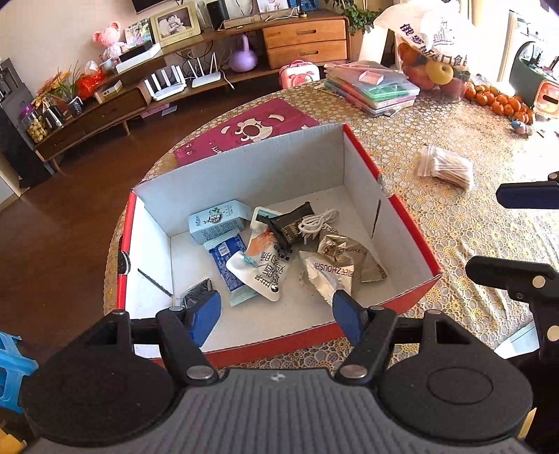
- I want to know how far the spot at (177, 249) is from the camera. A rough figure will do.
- ~0.36 m
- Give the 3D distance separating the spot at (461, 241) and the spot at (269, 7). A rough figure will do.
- ~1.82 m
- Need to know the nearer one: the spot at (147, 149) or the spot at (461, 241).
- the spot at (461, 241)
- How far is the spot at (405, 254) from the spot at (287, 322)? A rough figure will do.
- ~0.15 m
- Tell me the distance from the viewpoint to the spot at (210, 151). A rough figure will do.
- ~0.45 m
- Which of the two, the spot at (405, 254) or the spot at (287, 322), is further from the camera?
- the spot at (287, 322)
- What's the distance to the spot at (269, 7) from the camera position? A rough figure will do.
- ~1.26 m
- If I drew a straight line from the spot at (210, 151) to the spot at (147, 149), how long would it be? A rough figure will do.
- ~1.30 m
